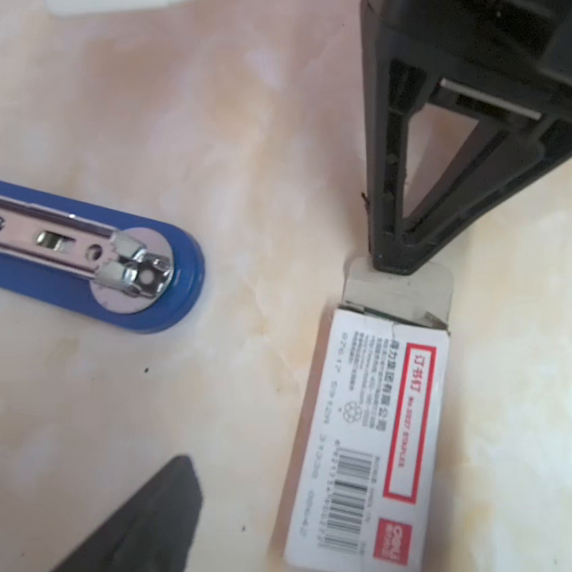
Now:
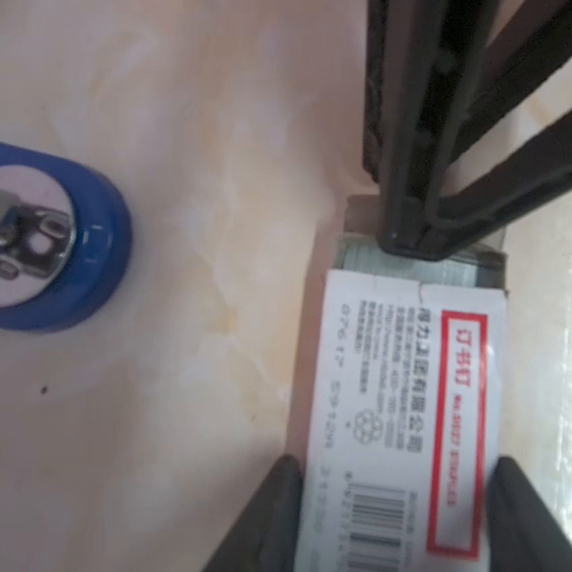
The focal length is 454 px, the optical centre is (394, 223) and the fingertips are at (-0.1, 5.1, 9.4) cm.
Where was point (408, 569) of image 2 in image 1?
[370, 507]
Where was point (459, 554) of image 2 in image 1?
[403, 499]
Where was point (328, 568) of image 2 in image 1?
[318, 503]
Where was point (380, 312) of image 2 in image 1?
[367, 339]
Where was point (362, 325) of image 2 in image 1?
[354, 346]
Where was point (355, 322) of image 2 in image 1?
[350, 344]
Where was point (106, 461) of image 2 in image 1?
[182, 417]
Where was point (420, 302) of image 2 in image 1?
[392, 336]
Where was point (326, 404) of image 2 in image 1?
[326, 395]
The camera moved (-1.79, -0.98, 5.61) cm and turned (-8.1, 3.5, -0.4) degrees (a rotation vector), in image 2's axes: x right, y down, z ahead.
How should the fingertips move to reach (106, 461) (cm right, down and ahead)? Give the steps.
Same point in image 1: (182, 417)
Lens distortion: small
With the camera's turn undone = (182, 417) rotated by (8.1, -3.5, 0.4) degrees = (157, 348)
Shift in y = 348 − 461 = -113 px
Pixels from centre = 348 − 223 = 125 px
Depth = (focal length × move down − pixels from centre × move ahead) / shift = (454 × (-0.98) − 125 × 5.61) / (-113) = (-444.92 − 701.25) / (-113) = -1146.17 / (-113) = 10.1 cm
Right of the camera ≈ -6.4 cm
Down from the camera ≈ 5.0 cm
Offset = (right, down, depth) − fingertips = (-6.4, 5.0, 10.1) − (-0.1, 5.1, 9.4) = (-6.3, -0.1, 0.7) cm
If I closed now, would that point be between the fingertips? no
